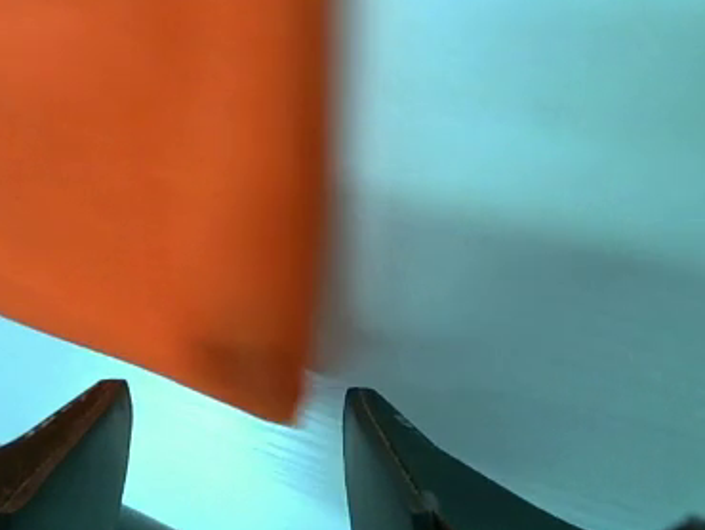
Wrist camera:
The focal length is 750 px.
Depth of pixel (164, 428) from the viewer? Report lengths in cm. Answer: 22.5 cm or so.
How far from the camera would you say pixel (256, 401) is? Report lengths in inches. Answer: I'd estimate 7.1 in.
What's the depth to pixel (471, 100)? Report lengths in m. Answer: Close to 0.126 m.
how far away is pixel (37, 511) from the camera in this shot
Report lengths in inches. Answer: Approximately 3.3 in.
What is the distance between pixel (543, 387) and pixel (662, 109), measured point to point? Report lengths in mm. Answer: Somewhere around 58 mm.
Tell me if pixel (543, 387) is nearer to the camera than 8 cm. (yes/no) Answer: No
